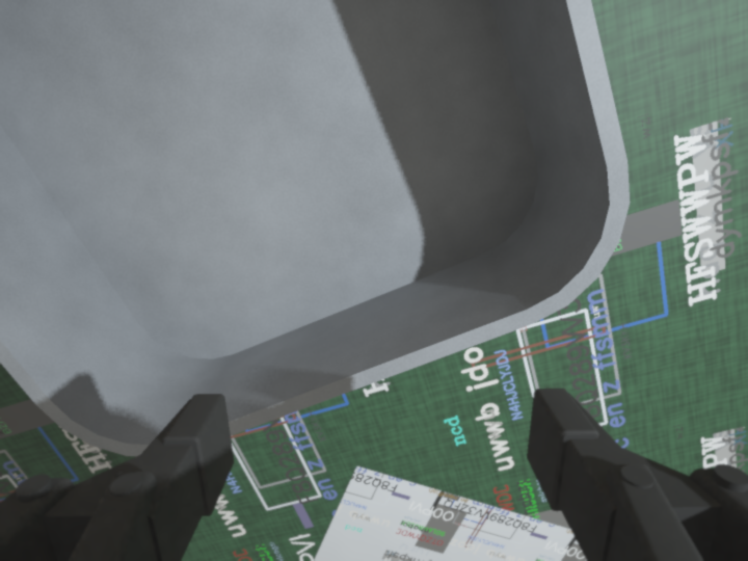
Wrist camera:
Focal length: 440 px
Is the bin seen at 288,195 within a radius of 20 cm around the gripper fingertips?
yep
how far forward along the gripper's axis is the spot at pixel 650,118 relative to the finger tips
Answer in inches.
4.7 in
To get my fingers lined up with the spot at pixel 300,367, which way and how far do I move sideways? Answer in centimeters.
left by 3.2 cm
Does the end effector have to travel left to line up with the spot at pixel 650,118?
nope
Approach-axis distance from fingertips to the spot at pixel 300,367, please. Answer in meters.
0.078 m
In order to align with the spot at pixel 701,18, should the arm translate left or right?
right
